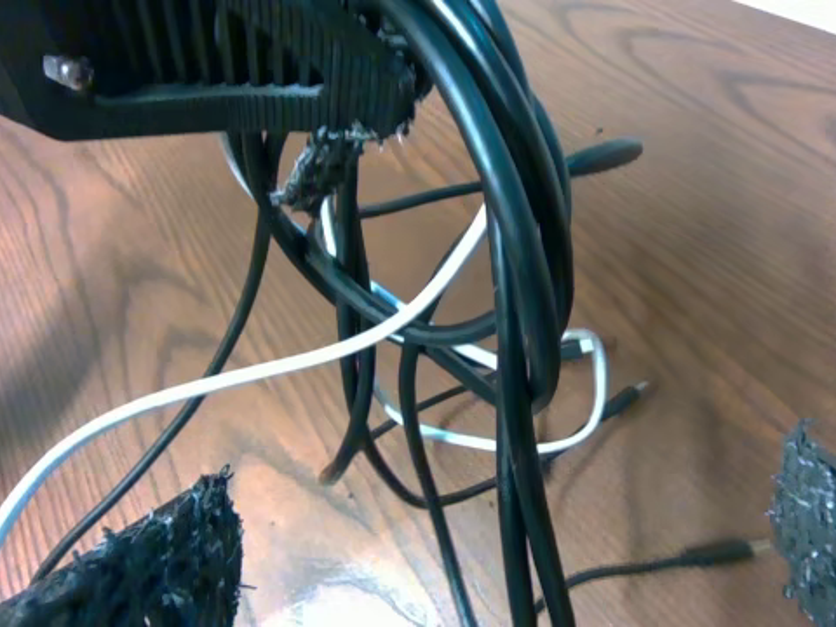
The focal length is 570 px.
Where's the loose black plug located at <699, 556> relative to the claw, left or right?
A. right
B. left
A

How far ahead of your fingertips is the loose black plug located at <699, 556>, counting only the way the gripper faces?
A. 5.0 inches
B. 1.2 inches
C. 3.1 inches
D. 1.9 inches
A

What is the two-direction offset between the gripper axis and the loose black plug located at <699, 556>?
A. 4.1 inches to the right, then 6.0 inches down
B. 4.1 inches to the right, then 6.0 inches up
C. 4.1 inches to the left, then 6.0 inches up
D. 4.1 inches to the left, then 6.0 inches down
A

